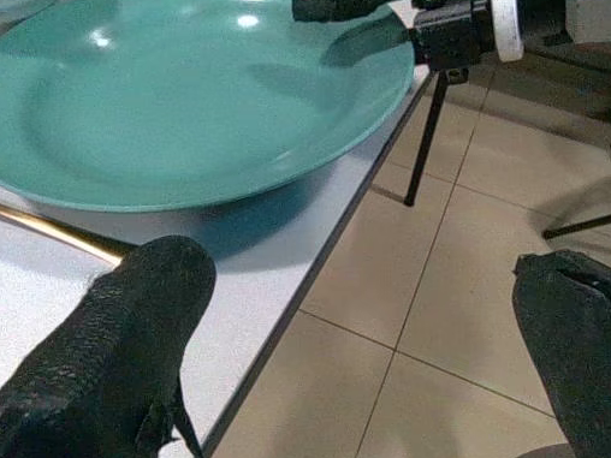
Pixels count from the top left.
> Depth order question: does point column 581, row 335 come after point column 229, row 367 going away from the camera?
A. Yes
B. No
B. No
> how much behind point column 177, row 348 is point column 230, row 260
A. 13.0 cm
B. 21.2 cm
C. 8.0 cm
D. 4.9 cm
A. 13.0 cm
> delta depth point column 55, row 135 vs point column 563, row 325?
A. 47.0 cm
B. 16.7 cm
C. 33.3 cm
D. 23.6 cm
B. 16.7 cm
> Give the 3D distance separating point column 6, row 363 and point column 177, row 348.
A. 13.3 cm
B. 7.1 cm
A. 13.3 cm
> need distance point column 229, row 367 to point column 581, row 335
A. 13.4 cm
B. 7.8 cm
A. 13.4 cm
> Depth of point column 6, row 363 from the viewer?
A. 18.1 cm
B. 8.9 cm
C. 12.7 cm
A. 18.1 cm
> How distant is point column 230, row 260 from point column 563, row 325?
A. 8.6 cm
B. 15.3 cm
B. 15.3 cm
